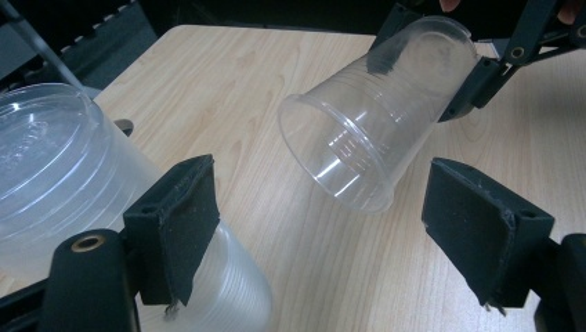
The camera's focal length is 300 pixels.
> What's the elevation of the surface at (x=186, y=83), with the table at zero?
0.0cm
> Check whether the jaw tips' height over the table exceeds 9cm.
yes
